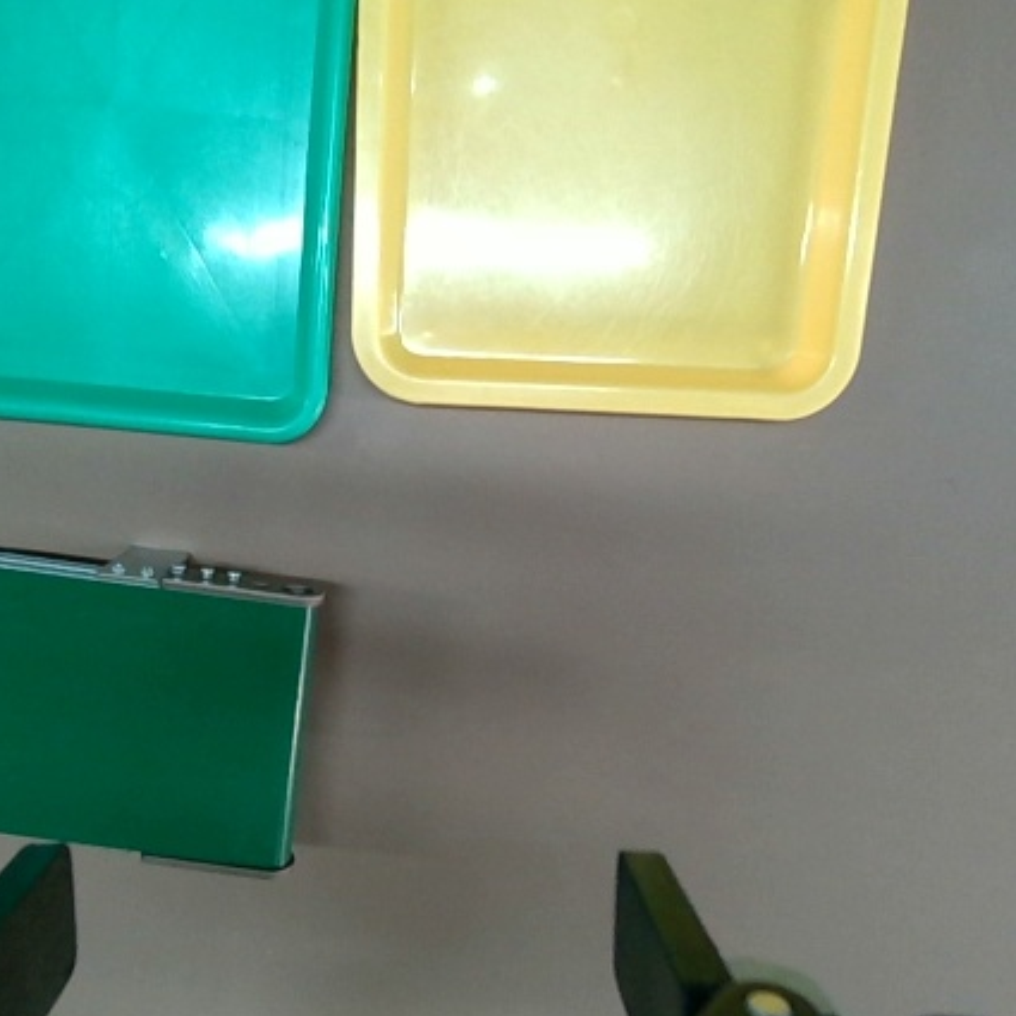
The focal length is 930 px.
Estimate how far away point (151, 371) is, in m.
0.514
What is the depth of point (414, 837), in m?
0.566
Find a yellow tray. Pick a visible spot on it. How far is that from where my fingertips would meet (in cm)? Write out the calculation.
Where the fingertips would meet: at (353, 873), depth ≈ 16.4 cm
Yellow tray: at (625, 156), depth ≈ 48.6 cm
Forward = object depth - fingertip depth = 48.6 - 16.4 = 32.2 cm
Right of the fingertips ≈ 12.2 cm
Down from the fingertips ≈ -26.0 cm
Total distance = sqrt(forward^2 + right^2 + down^2) = sqrt(32.2^2 + 12.2^2 + (-26.0)^2) = 43.1 cm
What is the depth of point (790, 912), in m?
0.571
